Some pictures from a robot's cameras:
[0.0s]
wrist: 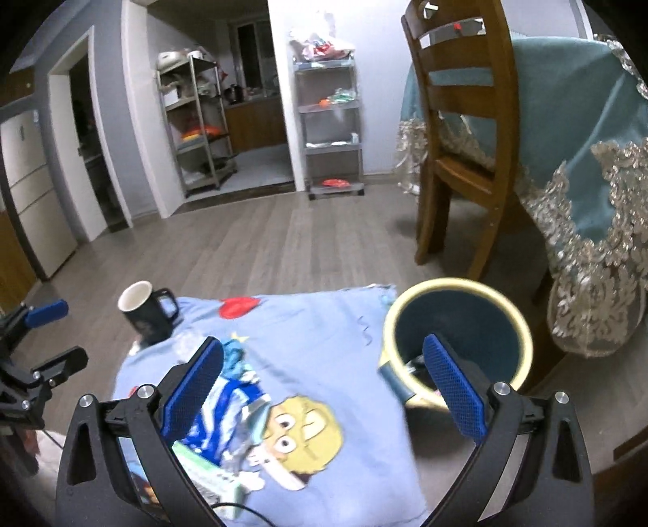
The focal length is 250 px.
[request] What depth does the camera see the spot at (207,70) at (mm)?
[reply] It's 1830 millimeters away.
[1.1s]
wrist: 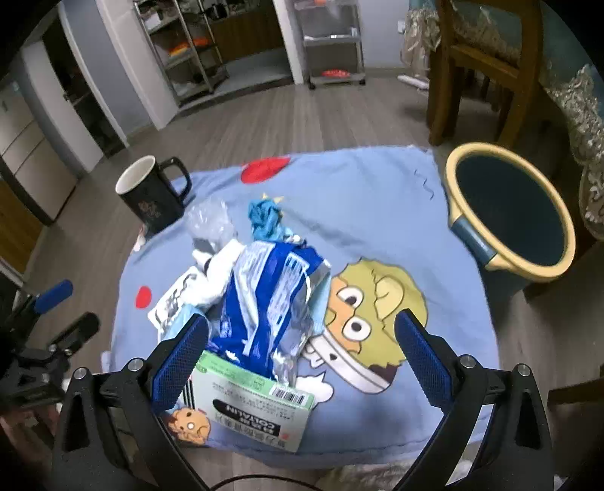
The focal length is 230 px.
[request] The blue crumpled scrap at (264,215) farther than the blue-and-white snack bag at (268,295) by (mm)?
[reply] That's about 70 millimeters.
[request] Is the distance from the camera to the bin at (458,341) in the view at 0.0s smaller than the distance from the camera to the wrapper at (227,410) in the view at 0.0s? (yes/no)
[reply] no
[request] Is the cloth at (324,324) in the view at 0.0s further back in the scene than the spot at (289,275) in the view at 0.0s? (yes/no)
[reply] no
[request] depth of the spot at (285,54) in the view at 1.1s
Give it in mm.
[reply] Estimated at 2069 millimeters.
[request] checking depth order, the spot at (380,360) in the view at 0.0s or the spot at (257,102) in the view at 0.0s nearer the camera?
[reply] The spot at (380,360) in the view at 0.0s is closer.
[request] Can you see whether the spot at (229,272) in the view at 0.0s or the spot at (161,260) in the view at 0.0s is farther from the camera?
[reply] The spot at (161,260) in the view at 0.0s lies farther out.
